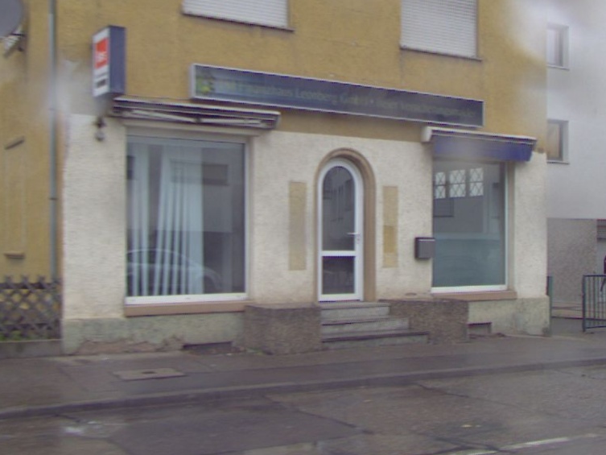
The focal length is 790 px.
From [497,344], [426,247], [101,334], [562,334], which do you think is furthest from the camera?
[562,334]

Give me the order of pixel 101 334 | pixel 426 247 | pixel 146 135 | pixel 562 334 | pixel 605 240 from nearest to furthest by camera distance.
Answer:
1. pixel 101 334
2. pixel 146 135
3. pixel 426 247
4. pixel 562 334
5. pixel 605 240

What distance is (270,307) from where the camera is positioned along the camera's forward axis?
426 inches

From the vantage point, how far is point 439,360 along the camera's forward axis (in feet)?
34.2

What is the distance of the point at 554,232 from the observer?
2664 cm

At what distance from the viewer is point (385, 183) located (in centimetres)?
1302

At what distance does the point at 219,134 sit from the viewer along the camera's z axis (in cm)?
1154

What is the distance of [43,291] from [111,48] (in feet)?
10.4

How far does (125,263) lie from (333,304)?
128 inches

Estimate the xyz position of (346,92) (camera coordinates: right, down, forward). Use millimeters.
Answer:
(678, -2036, 12546)

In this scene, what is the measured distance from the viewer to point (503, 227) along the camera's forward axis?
1464 cm

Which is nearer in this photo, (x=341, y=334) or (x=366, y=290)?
(x=341, y=334)

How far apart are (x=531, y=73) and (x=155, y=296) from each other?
27.0ft

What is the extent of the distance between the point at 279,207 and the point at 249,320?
175 cm

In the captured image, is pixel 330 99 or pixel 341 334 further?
pixel 330 99

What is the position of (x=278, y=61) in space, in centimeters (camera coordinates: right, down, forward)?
(-38, -239, 1196)

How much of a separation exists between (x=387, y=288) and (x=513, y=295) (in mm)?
2880

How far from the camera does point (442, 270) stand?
1359 centimetres

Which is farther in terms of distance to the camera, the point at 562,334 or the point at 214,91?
the point at 562,334

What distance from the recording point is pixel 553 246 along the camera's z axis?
26.6m

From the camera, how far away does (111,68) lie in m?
9.76

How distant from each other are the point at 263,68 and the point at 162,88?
64.7 inches

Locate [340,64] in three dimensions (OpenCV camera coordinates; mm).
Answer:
(584, -2461, 12495)
